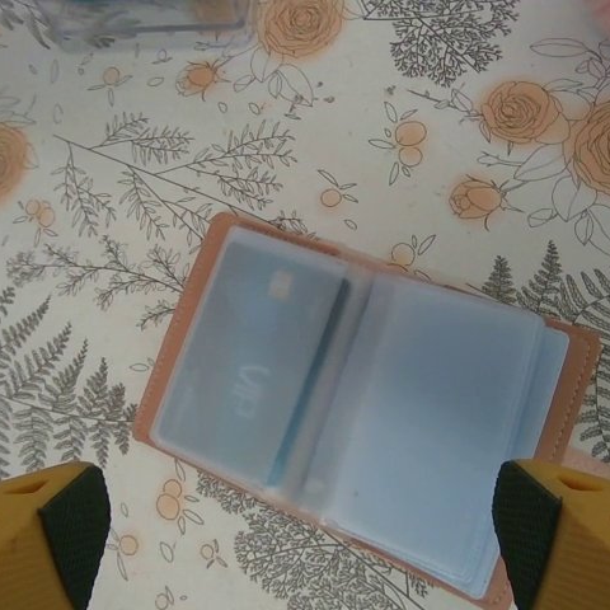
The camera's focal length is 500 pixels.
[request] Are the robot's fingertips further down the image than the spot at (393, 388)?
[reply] Yes
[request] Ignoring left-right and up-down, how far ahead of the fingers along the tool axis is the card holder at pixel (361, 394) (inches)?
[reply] ~3.4 in
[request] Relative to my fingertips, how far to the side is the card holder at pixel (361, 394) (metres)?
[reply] Right 0.023 m
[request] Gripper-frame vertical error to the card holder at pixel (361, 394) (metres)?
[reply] Down 0.042 m
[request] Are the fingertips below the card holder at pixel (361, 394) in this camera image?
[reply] Yes
